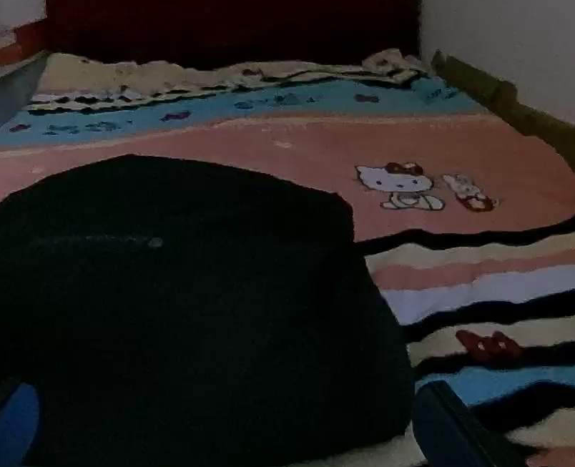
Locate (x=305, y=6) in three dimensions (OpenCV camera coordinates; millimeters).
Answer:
(94, -875, 1542)

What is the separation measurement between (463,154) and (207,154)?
56.4cm

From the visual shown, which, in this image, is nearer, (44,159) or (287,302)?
(287,302)

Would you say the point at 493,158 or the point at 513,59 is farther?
the point at 513,59

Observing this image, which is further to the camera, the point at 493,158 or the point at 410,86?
the point at 410,86

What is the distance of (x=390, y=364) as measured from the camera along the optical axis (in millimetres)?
305

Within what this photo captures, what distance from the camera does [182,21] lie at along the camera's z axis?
4.945ft

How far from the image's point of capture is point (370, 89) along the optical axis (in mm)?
1331

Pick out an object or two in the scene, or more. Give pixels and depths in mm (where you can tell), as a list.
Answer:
- bed (539,223): 656 mm
- large black garment (143,311)

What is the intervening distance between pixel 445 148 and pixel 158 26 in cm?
116.9

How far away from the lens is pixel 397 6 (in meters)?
1.581

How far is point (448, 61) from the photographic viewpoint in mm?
1450

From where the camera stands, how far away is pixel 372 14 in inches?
62.42

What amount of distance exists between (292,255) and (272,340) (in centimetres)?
7.8

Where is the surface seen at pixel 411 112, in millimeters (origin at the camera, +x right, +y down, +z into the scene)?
(352, -335, 1166)

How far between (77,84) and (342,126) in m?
0.989

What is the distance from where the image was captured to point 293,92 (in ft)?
4.263

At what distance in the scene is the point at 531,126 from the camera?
3.300 ft
